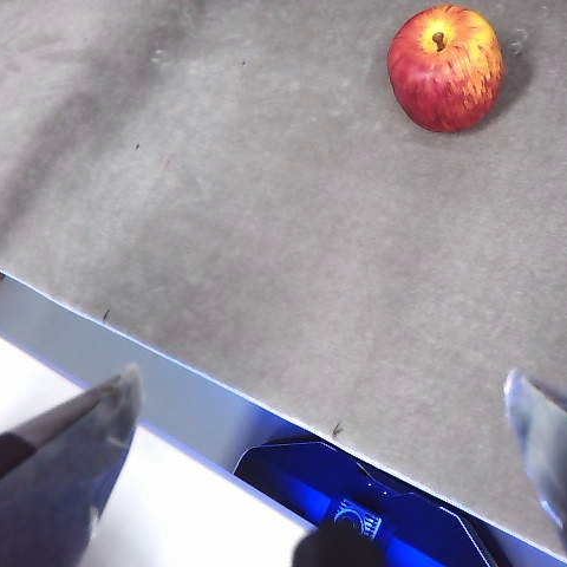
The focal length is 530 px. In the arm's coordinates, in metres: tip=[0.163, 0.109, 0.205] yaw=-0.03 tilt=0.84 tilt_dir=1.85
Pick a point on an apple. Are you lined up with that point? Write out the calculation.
Apple: pixel (443, 56)
Spot straight below the gripper: (436, 462)
Gap right in the image ≈ 0.031 m
Gap up in the image ≈ 0.227 m
Image right, in the arm's axes = (cos(yaw), sin(yaw)) = (cos(-0.03), sin(-0.03)) = (1.000, -0.030)
Image up, in the arm's axes = (-sin(yaw), cos(yaw)) = (0.030, 1.000)
Move = gap right × image right + gap up × image up = 0.031 × (1.000, -0.030) + 0.227 × (0.030, 1.000) = (0.038, 0.226) m
Target = tip + move = (0.163, 0.109) + (0.038, 0.226) = (0.201, 0.335) m
Distance to move = √(0.038² + 0.226²) = 0.229 m
Lined up (within 0.02 m)? 0.229 ≥ 0.02, so no
